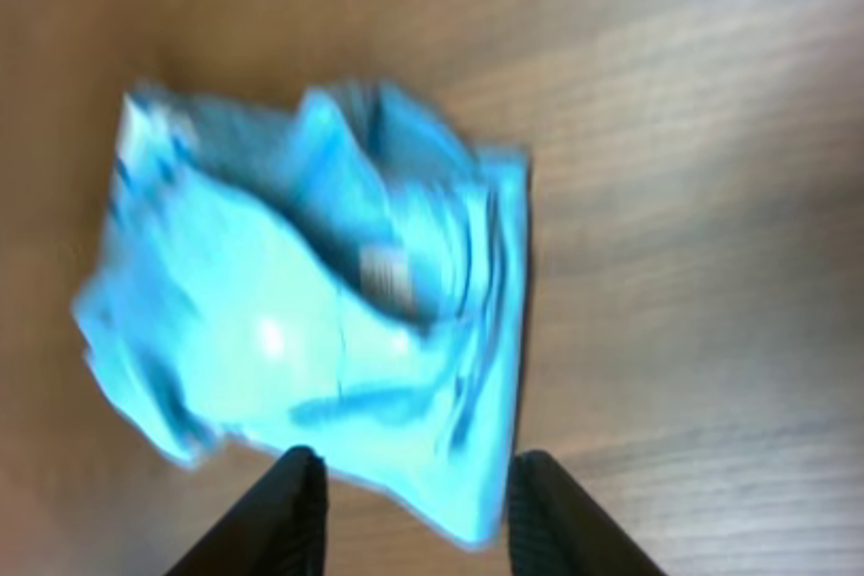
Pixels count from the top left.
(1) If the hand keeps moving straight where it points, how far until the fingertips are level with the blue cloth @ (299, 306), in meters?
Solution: 0.187m forward.
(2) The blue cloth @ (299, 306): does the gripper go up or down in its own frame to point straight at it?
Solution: Shift down.
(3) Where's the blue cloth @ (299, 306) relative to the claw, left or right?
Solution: Easy: left.
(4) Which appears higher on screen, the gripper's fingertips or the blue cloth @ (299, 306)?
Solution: The blue cloth @ (299, 306) is higher in the picture.
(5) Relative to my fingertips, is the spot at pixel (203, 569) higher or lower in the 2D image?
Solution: The spot at pixel (203, 569) is lower in the 2D image.
